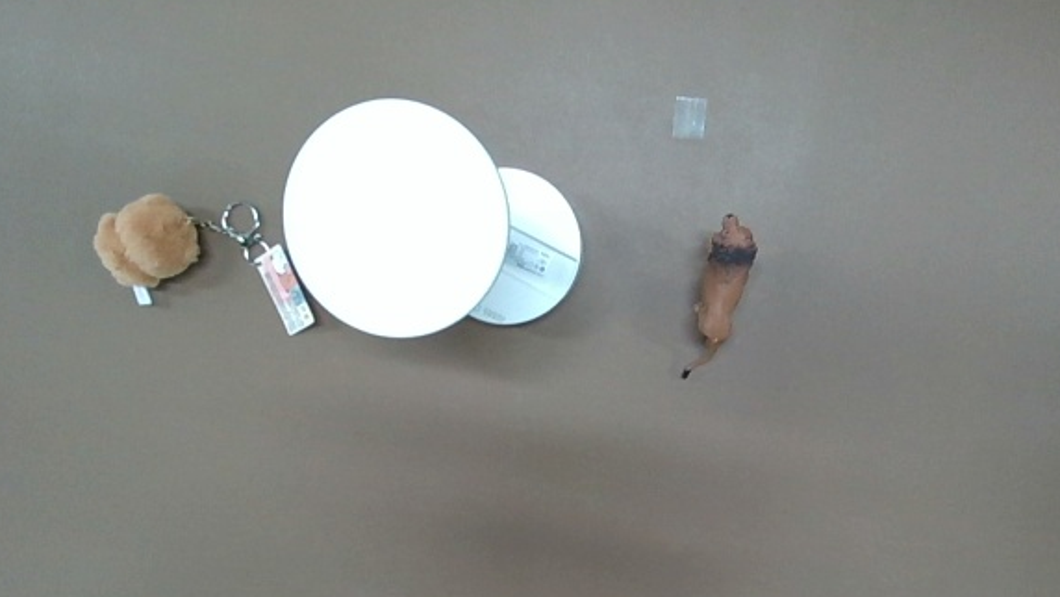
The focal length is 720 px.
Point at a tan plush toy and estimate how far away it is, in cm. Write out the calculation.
Position in the image: (147, 241)
Endpoints: (104, 264), (189, 218)
Size in pixels = sqrt((189 - 104)^2 + (264 - 218)^2) = 97 px
Physical size: about 7.6 cm
Distance from the camera = focal length * physical size / size in pixels = 720 * 7.6 / 97 = 56.4 cm
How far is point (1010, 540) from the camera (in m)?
0.599
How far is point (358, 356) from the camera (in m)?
0.604
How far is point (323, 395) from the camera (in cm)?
61.2
